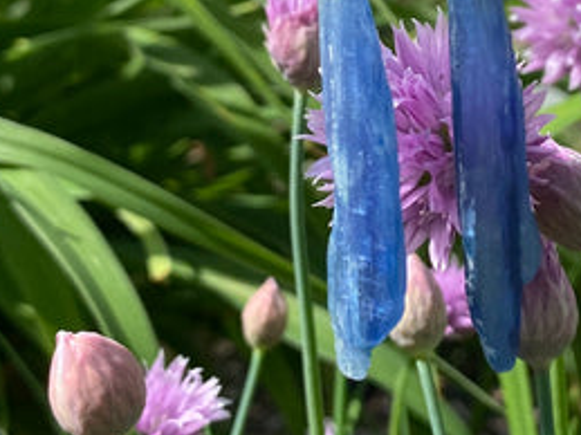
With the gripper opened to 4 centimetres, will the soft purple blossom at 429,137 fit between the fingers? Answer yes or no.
Yes
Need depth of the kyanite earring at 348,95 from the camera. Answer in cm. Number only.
25
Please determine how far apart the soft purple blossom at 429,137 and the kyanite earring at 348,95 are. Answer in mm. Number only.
16
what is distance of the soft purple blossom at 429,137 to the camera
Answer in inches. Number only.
10
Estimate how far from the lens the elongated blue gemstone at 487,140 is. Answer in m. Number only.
0.24
